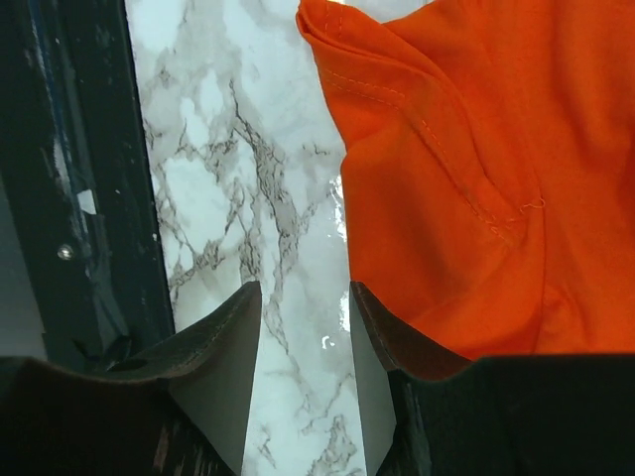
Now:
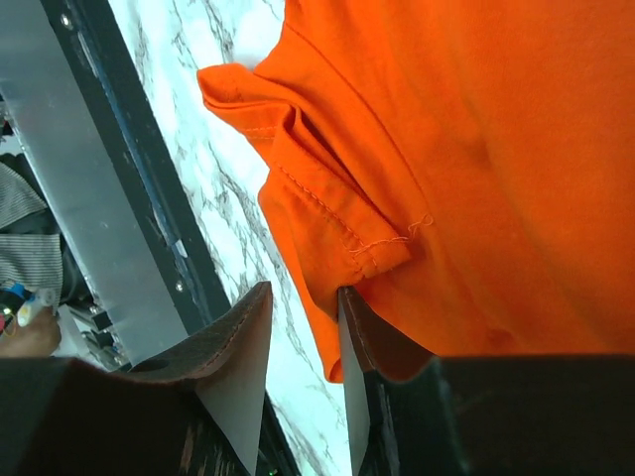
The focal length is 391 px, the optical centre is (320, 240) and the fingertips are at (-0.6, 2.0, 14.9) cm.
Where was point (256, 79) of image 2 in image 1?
[385, 32]
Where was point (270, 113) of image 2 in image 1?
[391, 72]
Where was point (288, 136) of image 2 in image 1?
[429, 100]
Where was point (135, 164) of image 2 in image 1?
[42, 71]
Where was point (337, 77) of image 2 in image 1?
[490, 66]
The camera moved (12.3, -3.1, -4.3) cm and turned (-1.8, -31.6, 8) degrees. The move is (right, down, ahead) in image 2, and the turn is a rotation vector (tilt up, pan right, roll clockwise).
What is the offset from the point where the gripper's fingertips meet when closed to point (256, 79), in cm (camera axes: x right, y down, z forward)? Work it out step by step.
Match in image 1: (385, 32)
Lens distortion: small
Without the rotation = (385, 32) rotated by (1.8, 31.6, -8) degrees = (618, -73)
Disparity in x = 618 − 256 = 362 px
Pixels from centre = 618 − 320 = 298 px
Depth = (focal length × move right − pixels from centre × move ahead) ÷ disparity = (391 × 12.3 − 298 × (-4.3)) ÷ 362 = (4809.3 − (-1281.4)) ÷ 362 = 6090.7 ÷ 362 = 16.8 cm
Right of the camera = (x − centre x) × depth ÷ focal length = (256 − 320) × 16.8 ÷ 391 = -2.7 cm
Down from the camera = (y − centre y) × depth ÷ focal length = (79 − 240) × 16.8 ÷ 391 = -6.9 cm
From the fingertips = (right, down, depth) − fingertips = (-2.7, -6.9, 16.8) − (-0.6, 2.0, 14.9) = (-2.1, -8.9, 1.9) cm
Between the fingers? no
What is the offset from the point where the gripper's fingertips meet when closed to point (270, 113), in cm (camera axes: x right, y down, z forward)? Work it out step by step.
Match in image 1: (391, 72)
Lens distortion: small
Without the rotation = (391, 72) rotated by (1.8, 31.6, -8) degrees = (635, -25)
Disparity in x = 635 − 270 = 365 px
Pixels from centre = 635 − 320 = 315 px
Depth = (focal length × move right − pixels from centre × move ahead) ÷ disparity = (391 × 12.3 − 315 × (-4.3)) ÷ 365 = (4809.3 − (-1354.5)) ÷ 365 = 6163.8 ÷ 365 = 16.9 cm
Right of the camera = (x − centre x) × depth ÷ focal length = (270 − 320) × 16.9 ÷ 391 = -2.2 cm
Down from the camera = (y − centre y) × depth ÷ focal length = (113 − 240) × 16.9 ÷ 391 = -5.5 cm
From the fingertips = (right, down, depth) − fingertips = (-2.2, -5.5, 16.9) − (-0.6, 2.0, 14.9) = (-1.6, -7.5, 2.0) cm
Between the fingers? no
